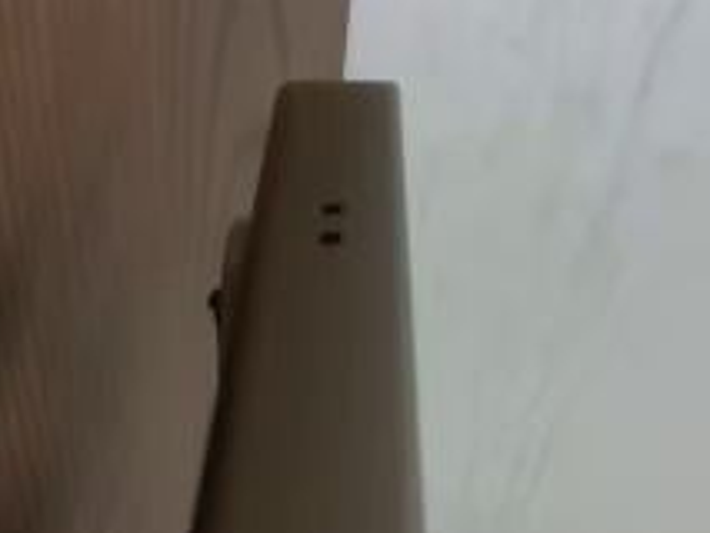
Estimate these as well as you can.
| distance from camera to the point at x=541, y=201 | 52.9 cm |
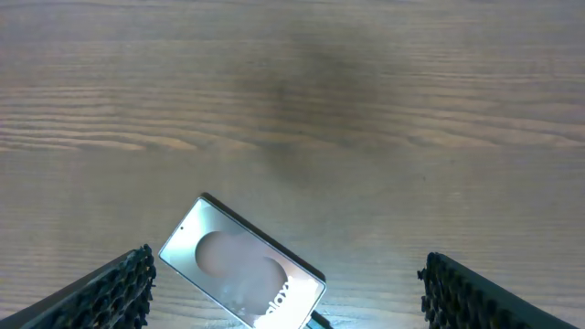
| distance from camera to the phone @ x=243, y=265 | 30.2 cm |
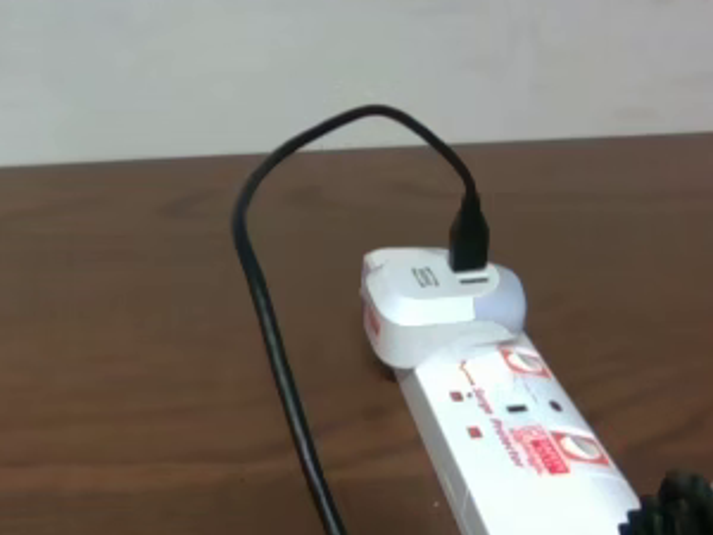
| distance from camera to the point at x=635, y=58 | 63.9 cm |
